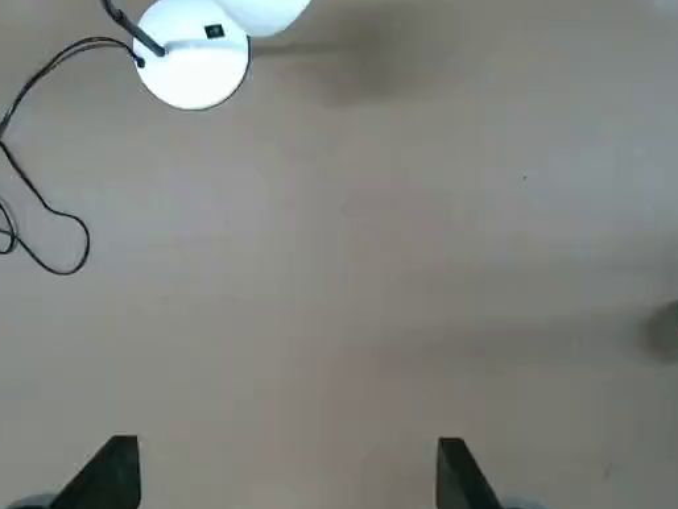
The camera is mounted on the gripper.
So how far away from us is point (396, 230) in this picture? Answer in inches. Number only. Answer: 25.4
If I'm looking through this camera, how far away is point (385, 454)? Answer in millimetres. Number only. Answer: 655
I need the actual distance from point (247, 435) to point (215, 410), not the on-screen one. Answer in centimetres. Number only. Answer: 5.3
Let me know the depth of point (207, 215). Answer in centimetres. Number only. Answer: 63.7
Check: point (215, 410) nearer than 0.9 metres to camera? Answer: yes
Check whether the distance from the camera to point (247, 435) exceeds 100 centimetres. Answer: no
